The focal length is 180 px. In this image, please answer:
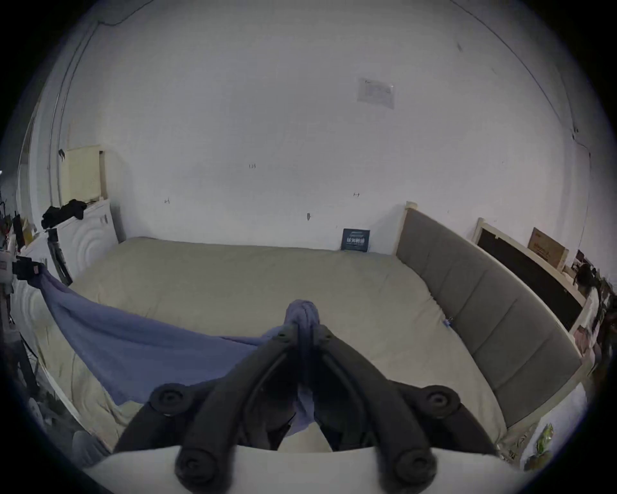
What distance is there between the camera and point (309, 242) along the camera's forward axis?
3.765 feet

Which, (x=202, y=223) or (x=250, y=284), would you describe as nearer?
(x=250, y=284)

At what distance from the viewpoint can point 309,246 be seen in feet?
3.810

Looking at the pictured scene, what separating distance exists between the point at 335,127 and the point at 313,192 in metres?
0.396

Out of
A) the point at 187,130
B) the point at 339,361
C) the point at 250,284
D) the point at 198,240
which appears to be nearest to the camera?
the point at 339,361

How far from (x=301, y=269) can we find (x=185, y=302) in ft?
1.761

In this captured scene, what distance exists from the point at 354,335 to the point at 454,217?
1236 millimetres

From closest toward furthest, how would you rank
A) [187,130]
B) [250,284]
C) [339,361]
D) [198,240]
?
[339,361] < [250,284] < [187,130] < [198,240]

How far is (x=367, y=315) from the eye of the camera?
60.8cm

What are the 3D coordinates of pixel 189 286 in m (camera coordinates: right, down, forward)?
(-0.509, 0.167, 0.662)

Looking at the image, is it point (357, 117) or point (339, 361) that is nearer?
point (339, 361)

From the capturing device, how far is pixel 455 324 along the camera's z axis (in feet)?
1.629

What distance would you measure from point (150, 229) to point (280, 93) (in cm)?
131.0

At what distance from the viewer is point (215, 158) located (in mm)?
901

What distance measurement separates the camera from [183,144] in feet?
2.759

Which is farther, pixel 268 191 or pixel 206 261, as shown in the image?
pixel 268 191

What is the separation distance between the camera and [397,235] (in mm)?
1125

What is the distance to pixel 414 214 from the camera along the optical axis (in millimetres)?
909

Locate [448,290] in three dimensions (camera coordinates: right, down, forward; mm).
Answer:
(559, 172, 581)

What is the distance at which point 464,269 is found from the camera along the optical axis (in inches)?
20.04

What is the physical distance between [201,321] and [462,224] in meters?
1.763

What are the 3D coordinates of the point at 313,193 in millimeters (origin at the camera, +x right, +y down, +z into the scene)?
(26, -309, 1020)

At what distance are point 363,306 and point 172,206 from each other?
1292mm
